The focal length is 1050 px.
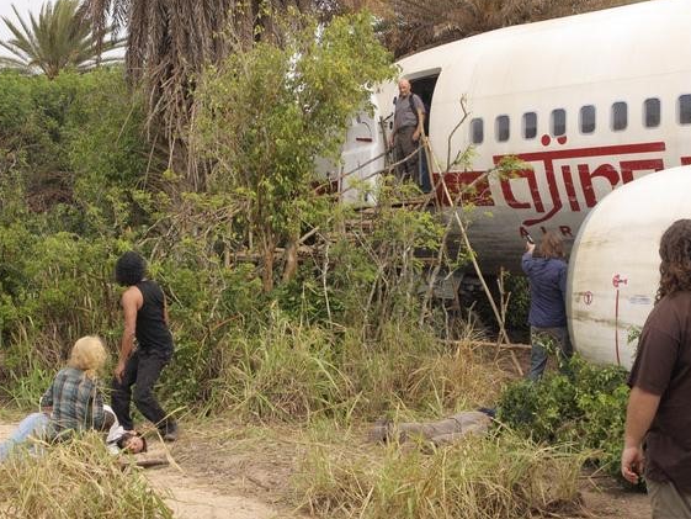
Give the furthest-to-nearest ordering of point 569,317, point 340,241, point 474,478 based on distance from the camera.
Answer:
point 340,241 → point 569,317 → point 474,478

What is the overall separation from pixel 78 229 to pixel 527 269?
27.8 ft

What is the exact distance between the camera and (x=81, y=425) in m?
8.22

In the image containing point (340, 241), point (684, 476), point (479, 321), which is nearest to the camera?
point (684, 476)

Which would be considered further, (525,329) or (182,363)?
(525,329)

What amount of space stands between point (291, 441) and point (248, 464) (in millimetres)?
671

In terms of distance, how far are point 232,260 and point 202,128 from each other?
167 cm

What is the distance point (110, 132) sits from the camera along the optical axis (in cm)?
1940

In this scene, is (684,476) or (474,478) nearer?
(684,476)

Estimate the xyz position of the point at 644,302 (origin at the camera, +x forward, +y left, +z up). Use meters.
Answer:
(9.33, -2.67, -0.38)

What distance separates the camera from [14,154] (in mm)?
21574

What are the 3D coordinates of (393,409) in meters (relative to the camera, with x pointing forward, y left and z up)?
(10.23, -0.47, -1.47)

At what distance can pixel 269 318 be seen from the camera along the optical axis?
11814 mm

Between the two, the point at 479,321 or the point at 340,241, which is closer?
the point at 340,241

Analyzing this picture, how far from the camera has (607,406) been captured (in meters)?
8.39

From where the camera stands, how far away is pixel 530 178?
47.2ft

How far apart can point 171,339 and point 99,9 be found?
10830 mm

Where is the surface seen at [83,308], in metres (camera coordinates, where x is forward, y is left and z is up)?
(12.24, 3.05, -0.57)

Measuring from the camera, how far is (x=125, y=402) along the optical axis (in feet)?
31.3

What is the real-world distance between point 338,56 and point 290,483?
249 inches

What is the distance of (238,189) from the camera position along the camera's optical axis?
1213 cm

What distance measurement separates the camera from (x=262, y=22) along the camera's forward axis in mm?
18696

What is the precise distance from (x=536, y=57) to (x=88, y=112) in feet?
37.9
